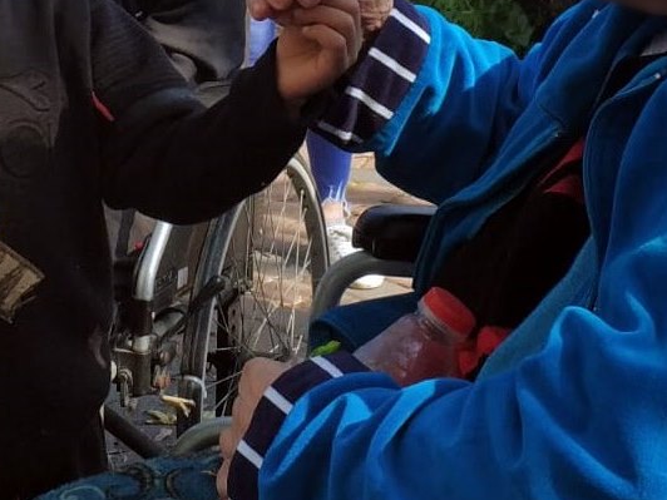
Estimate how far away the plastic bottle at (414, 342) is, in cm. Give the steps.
Edge pixels: (370, 370), (457, 298)
True span ≈ 13.1 cm
Apparent span = √((457 − 370)² + (370 − 298)²) = 113 px
Focal length ≈ 1250 px
Depth = focal length × true span ÷ apparent span = 1250 × 13.1 ÷ 113 = 144.9 cm
